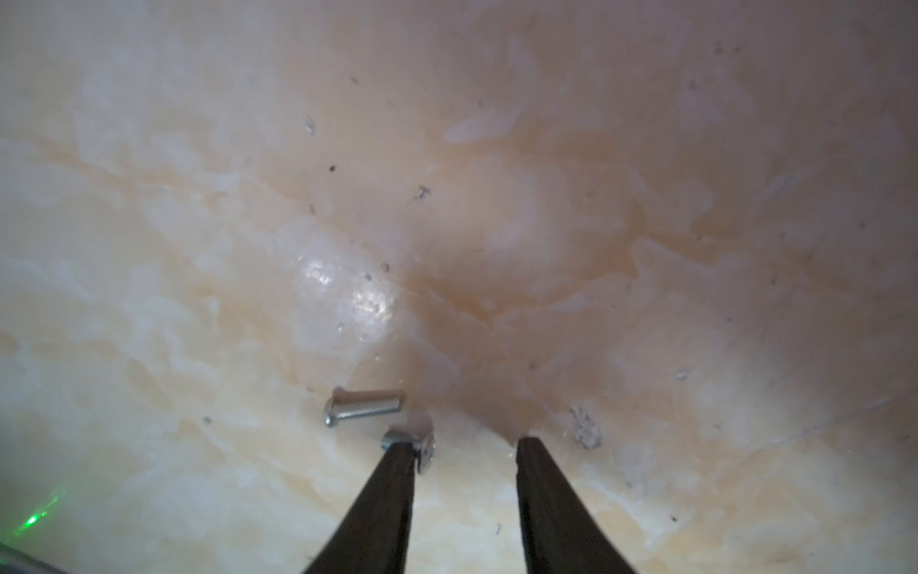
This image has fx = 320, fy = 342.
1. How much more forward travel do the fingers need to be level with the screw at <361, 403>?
roughly 1.0 centimetres
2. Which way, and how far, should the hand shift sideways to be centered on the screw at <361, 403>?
left: 3.1 centimetres
